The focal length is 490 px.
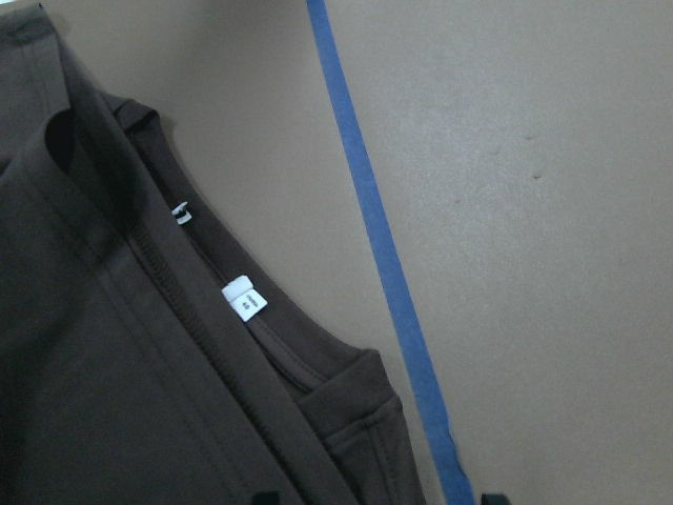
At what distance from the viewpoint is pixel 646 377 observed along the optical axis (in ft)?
0.58

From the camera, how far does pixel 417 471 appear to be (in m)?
0.17

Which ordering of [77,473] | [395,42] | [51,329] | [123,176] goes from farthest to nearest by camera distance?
[395,42] > [123,176] > [51,329] > [77,473]

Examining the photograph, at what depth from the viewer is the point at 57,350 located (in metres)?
0.20

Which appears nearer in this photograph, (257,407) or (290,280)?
(257,407)

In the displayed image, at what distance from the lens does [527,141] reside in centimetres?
22.5

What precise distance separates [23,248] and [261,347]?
0.13 meters

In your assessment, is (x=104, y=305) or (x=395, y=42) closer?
(x=104, y=305)

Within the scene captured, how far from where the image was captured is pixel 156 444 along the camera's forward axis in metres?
0.18

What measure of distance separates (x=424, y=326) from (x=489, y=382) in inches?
1.25

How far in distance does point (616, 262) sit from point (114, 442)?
211 mm

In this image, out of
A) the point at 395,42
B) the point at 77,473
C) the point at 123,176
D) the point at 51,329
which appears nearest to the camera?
the point at 77,473

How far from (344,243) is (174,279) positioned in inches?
2.99

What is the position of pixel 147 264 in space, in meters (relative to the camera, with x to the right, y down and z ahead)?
(-0.085, 0.006, 0.217)

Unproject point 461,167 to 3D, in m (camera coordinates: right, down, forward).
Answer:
(0.057, -0.038, 0.223)

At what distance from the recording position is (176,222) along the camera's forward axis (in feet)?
0.73

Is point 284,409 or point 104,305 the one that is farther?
point 104,305

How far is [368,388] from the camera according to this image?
183mm

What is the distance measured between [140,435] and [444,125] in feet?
0.62

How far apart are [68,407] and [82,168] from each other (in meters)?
0.12

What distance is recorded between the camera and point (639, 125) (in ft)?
0.73

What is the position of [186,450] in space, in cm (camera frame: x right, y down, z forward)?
(-5.7, 7.5, 18.2)

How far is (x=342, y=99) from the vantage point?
0.25 m
